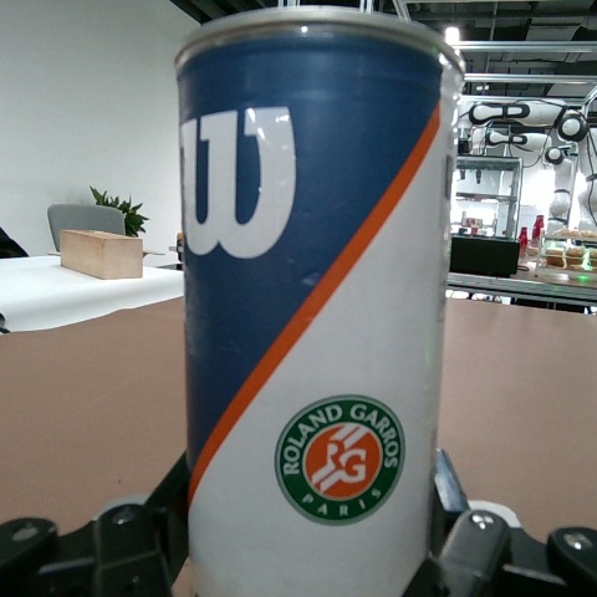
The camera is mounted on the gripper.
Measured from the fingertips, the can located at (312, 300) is 9.2cm away.
